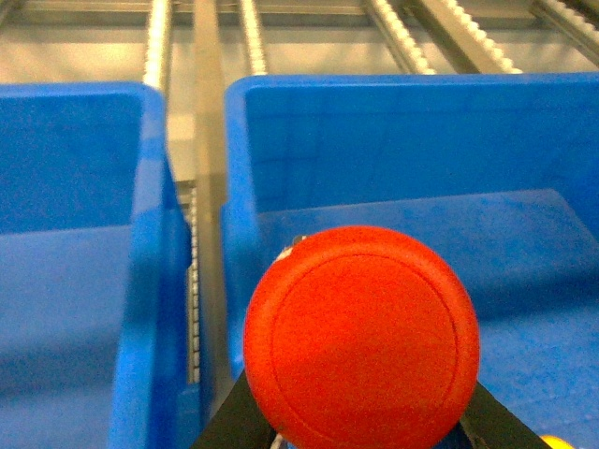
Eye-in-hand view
Say the depth of the red cap at (361, 337).
A) 13.4 cm
B) 60.4 cm
C) 6.3 cm
D) 28.5 cm
-> C)
Estimate depth: the point at (323, 318).
A) 6.4 cm
B) 3.0 cm
-> A)
Which has more distance from the camera: the point at (231, 295) or the point at (235, 134)?
A) the point at (235, 134)
B) the point at (231, 295)
-> A)
For the point at (50, 274) and the point at (109, 109), which is farther from the camera?
A) the point at (50, 274)
B) the point at (109, 109)
-> A)
Guess how far the point at (170, 221) is from the lens.
A) 7.0 cm
B) 13.1 cm
C) 3.8 cm
D) 24.3 cm
-> D)
distance from camera to the point at (532, 169)?
A) 44.2 cm
B) 27.1 cm
-> A)
